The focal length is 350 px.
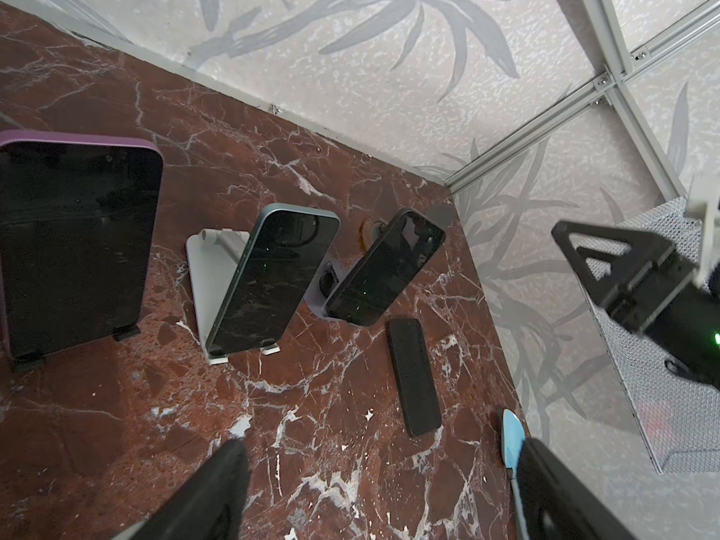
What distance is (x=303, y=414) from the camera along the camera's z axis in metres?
0.37

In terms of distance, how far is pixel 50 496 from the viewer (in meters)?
0.24

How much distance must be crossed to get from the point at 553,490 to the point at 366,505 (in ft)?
1.20

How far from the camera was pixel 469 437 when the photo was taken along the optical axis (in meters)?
0.54

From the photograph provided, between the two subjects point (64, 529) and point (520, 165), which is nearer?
point (64, 529)

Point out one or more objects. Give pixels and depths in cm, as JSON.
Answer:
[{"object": "teal-edged smartphone", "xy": [274, 277], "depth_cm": 29.1}, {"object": "dark smartphone", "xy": [385, 266], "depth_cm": 38.4}, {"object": "white folding stand", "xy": [203, 256], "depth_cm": 35.3}, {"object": "purple-cased smartphone", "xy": [72, 250], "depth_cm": 21.0}, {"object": "lavender-grey stand", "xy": [315, 302], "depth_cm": 43.5}]

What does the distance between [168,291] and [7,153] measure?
0.18 meters

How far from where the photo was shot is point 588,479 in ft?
2.13

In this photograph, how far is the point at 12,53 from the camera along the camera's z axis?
1.033 ft

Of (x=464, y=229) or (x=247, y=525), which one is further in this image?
(x=464, y=229)

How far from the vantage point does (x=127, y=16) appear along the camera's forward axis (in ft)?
1.28

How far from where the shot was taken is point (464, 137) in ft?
2.40

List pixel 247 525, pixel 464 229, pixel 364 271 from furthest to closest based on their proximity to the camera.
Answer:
1. pixel 464 229
2. pixel 364 271
3. pixel 247 525

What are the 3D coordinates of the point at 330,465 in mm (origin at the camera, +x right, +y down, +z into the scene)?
(-28, 188, 375)

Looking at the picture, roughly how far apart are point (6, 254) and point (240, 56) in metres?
0.37

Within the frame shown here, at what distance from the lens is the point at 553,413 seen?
695mm

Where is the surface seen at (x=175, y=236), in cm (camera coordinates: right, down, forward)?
(-17.5, -3.1, 35.1)

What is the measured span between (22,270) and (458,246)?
679 mm
